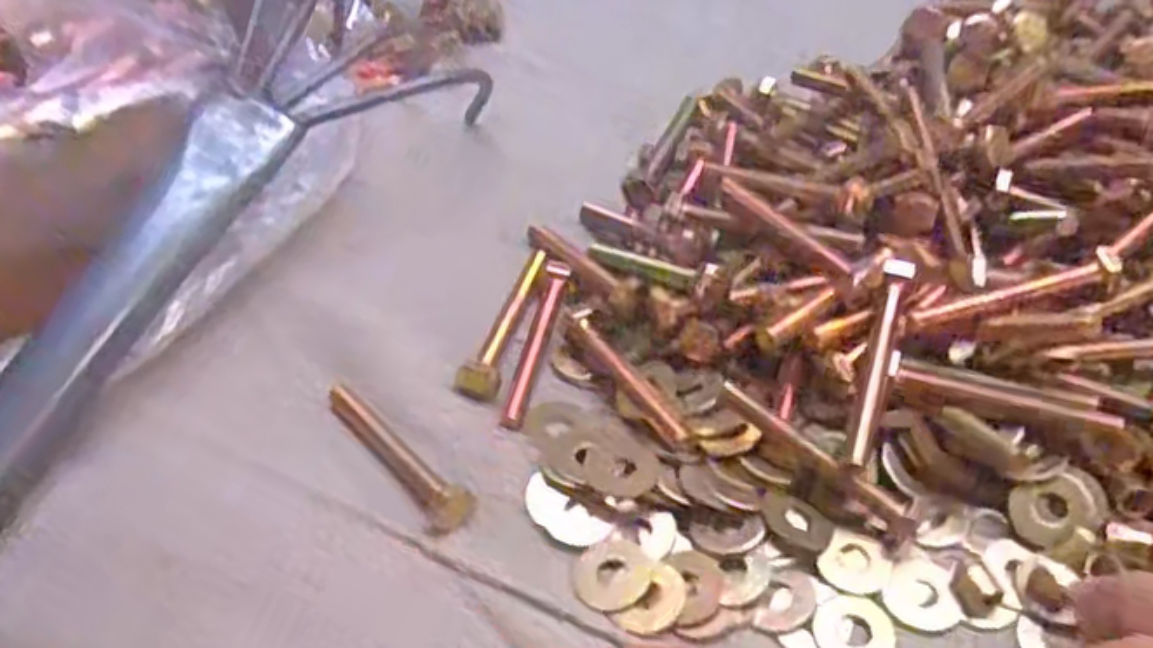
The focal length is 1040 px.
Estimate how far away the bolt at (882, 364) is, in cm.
29.7
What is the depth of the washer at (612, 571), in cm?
28.6
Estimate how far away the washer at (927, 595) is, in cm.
28.2
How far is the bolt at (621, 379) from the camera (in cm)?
32.2
